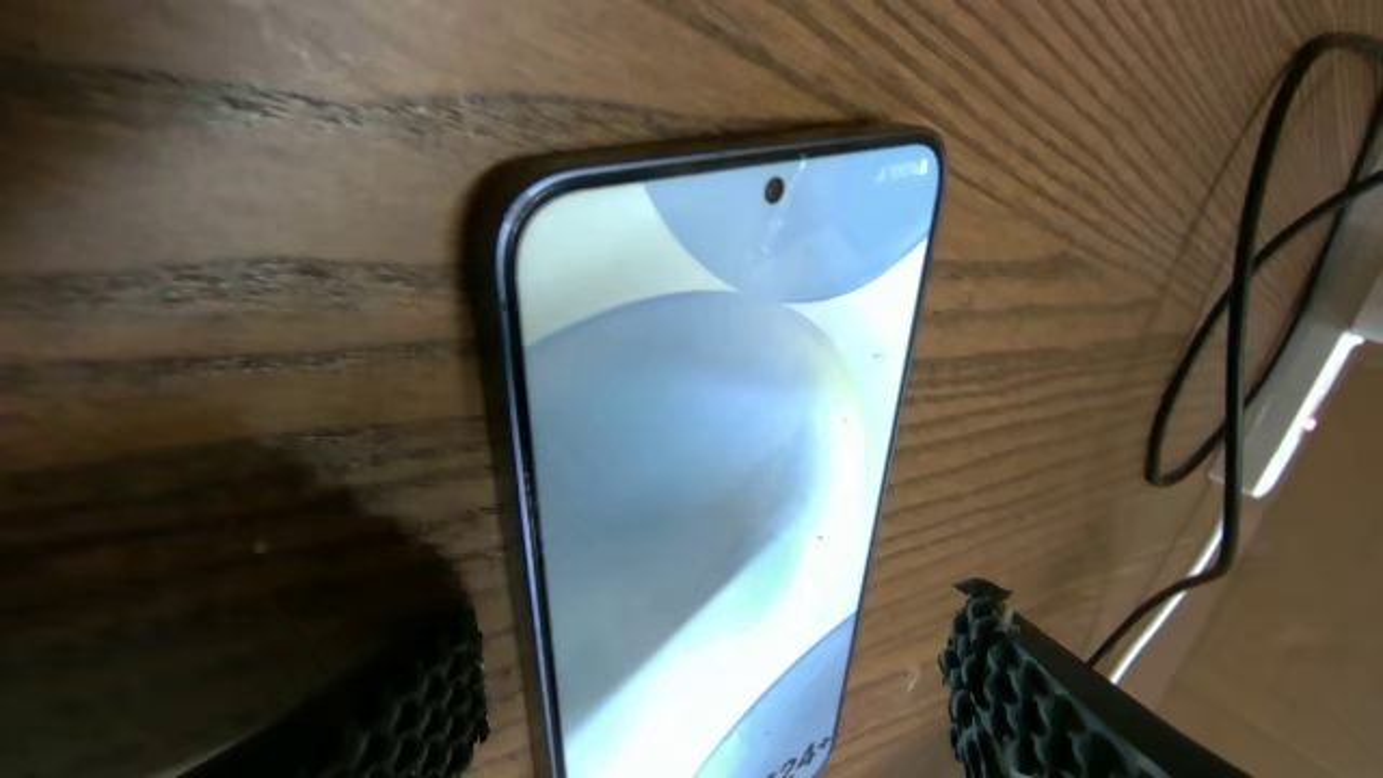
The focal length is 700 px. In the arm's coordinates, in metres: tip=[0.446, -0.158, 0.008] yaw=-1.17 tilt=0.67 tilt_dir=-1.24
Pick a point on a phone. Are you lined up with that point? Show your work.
Phone: at (699, 292)
Spot straight below the gripper: (634, 586)
Gap right in the image ~ 0.010 m
Gap up in the image ~ 0.045 m
Image right, in the arm's axes = (cos(yaw), sin(yaw)) = (cos(-1.17), sin(-1.17)) = (0.390, -0.921)
Image up, in the arm's axes = (-sin(yaw), cos(yaw)) = (0.921, 0.390)
Move = gap right * image right + gap up * image up = 0.010 * (0.390, -0.921) + 0.045 * (0.921, 0.390) = (0.045, 0.008) m
New position = tip + move = (0.446, -0.158) + (0.045, 0.008) = (0.491, -0.150) m
Distance to move = sqrt(0.045**2 + 0.008**2) = 0.046 m
Lined up (within 0.02 m)? 0.046 >= 0.02, so no
